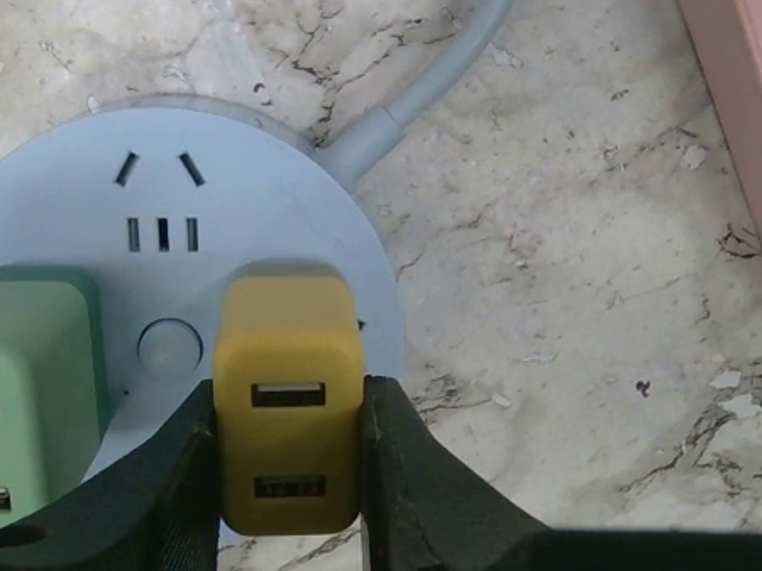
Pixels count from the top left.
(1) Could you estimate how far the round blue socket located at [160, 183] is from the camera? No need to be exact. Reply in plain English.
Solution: The camera is separated from the round blue socket located at [160, 183] by 0.15 m.
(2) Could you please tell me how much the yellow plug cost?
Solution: Sorry, the photo can't show that.
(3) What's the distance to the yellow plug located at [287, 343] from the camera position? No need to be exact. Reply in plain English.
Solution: Seen from the camera, the yellow plug located at [287, 343] lies at a depth of 0.12 m.
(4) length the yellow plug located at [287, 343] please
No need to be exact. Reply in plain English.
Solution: Taking its longest dimension, the yellow plug located at [287, 343] measures about 0.05 m.
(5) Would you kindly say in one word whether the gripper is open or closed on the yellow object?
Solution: Closed
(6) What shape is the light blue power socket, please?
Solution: The light blue power socket is round.
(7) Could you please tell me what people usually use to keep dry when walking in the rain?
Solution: An umbrella or a raincoat
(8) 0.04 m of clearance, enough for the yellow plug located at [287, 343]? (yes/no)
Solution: Yes
